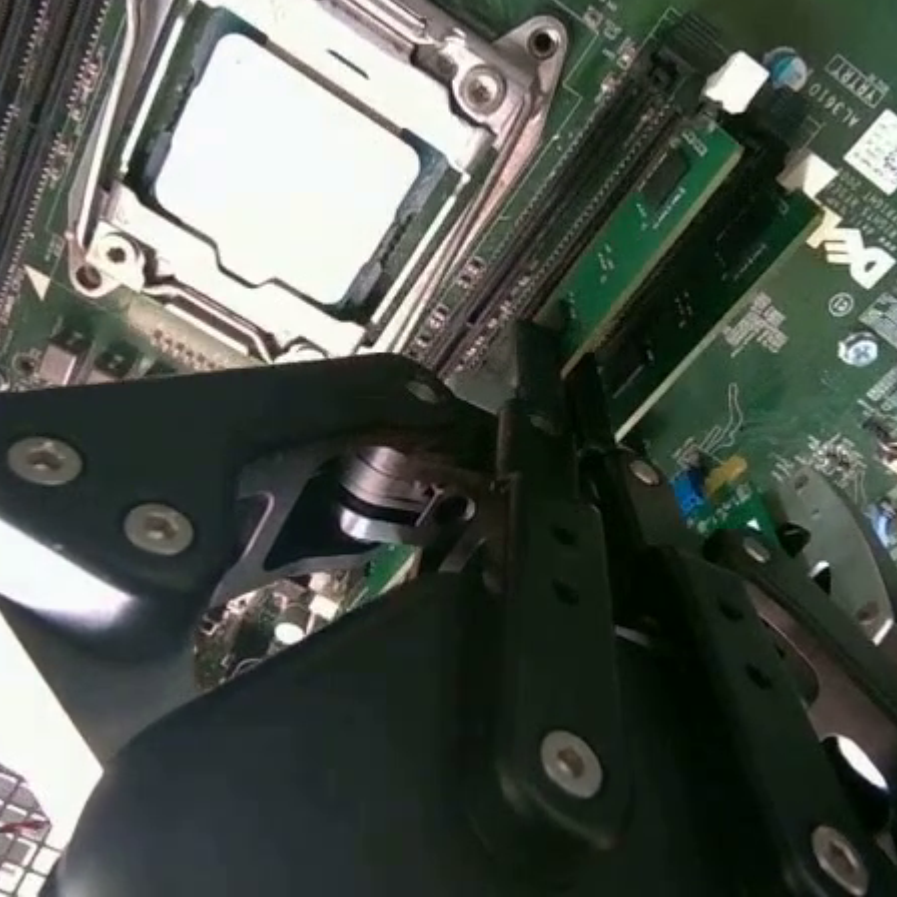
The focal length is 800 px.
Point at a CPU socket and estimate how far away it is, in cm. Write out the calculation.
Position in the image: (311, 141)
Opposite edges: (112, 82), (491, 219)
Span in the image = √((491 − 112)² + (219 − 82)²) = 403 px
Real span ≈ 7.7 cm
Depth = focal length × real span ÷ span in the image = 800 × 7.7 ÷ 403 = 15.3 cm
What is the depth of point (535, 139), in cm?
15.4
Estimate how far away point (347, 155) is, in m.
0.152
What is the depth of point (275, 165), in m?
0.154
